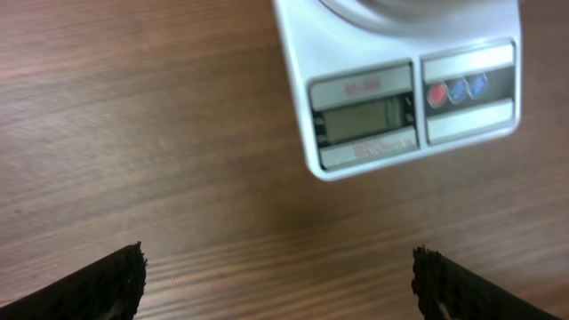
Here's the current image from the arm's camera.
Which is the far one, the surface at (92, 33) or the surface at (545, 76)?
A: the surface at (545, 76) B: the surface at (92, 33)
A
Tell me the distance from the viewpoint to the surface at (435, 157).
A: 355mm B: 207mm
B
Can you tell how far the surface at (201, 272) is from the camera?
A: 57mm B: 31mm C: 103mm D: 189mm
D
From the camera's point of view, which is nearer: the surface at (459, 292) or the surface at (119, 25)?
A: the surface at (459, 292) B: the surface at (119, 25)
A
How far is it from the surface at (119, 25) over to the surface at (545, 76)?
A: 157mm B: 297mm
B
